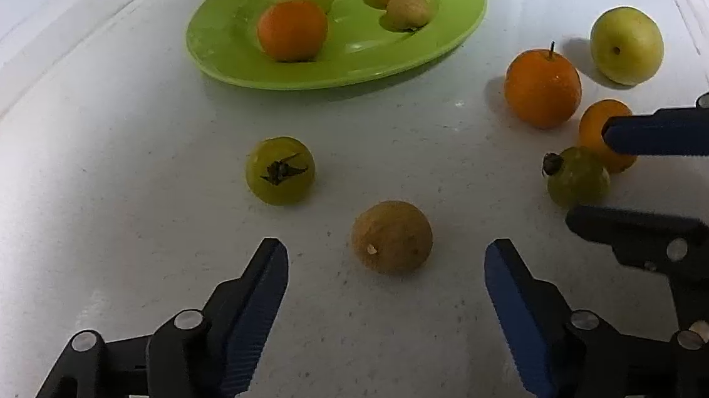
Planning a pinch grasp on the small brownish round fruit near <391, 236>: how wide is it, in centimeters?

Looks like 2.9 centimeters.

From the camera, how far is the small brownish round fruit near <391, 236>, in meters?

It's roughly 0.130 meters from the lens.

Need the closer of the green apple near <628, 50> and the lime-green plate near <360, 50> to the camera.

The green apple sits closer.

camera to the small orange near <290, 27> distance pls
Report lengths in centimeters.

Depth: 20.6 centimeters.

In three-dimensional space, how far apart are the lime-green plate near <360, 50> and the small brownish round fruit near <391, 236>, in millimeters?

Straight line: 139 millimeters.

